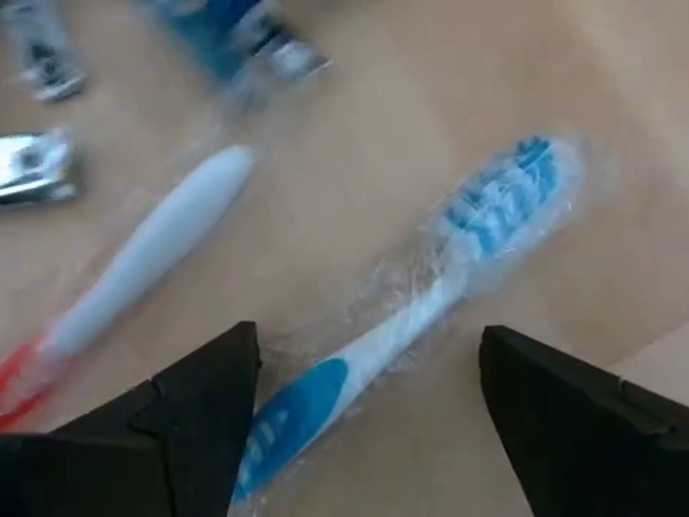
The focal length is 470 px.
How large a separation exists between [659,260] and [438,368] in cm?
6.4

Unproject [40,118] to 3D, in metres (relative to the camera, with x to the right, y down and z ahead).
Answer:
(-0.069, -0.032, 0.101)

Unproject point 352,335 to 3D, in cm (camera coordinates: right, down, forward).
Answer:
(0.2, 1.7, 10.5)

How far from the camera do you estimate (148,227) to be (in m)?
0.097

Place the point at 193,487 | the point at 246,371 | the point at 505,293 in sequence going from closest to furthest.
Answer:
the point at 193,487 → the point at 246,371 → the point at 505,293

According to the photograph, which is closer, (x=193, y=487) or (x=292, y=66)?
(x=193, y=487)

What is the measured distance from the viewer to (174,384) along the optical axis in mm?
71

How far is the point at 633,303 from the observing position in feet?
0.381

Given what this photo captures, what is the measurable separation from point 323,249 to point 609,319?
7.1 cm

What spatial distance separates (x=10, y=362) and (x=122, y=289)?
0.027 m

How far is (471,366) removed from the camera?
0.354 feet

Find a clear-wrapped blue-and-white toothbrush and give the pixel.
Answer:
[412, 335]

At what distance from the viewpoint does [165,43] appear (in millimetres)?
109

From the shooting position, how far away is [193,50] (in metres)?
0.109

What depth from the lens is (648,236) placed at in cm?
12.0

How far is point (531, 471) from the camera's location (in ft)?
0.279

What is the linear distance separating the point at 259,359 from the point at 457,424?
0.046m

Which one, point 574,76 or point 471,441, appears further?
point 574,76
